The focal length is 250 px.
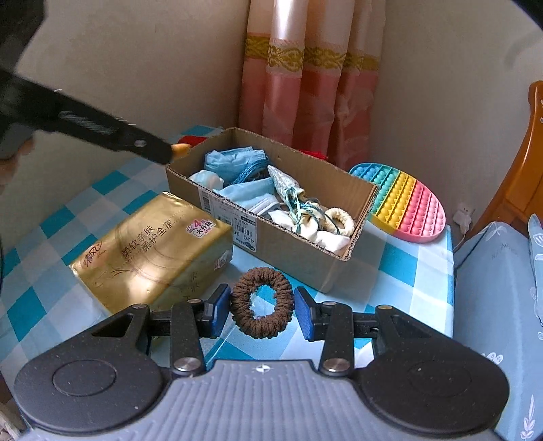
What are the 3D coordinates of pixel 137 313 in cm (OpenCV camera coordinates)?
(-4.7, 3.0, 8.2)

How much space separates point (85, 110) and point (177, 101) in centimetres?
42.0

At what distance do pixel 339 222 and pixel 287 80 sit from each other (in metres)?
0.32

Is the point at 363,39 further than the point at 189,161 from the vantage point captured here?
Yes

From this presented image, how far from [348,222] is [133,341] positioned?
291mm

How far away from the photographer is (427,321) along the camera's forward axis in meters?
0.24

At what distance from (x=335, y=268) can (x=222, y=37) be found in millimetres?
537

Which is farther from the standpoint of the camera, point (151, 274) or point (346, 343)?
point (151, 274)

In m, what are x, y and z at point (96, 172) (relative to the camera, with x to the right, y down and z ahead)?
(-0.285, -0.103, 0.353)

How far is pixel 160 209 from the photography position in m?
0.24

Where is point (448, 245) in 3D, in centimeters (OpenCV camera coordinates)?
(30.9, 2.0, 33.9)

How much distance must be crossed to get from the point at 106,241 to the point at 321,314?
198 mm

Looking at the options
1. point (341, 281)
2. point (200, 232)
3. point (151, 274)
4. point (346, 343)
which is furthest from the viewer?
point (341, 281)

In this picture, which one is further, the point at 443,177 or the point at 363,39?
the point at 443,177

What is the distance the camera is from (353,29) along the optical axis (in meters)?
0.48

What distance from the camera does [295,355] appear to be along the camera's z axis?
21.0 centimetres

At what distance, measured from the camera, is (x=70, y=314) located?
0.20 m

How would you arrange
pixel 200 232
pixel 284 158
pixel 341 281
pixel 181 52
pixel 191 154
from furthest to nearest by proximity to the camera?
pixel 181 52 → pixel 284 158 → pixel 191 154 → pixel 341 281 → pixel 200 232

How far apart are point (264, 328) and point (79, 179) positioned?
0.39m

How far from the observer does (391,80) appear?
0.77 m

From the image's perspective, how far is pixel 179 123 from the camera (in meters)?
0.48

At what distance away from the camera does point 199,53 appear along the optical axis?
0.41 meters

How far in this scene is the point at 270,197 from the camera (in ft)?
1.01
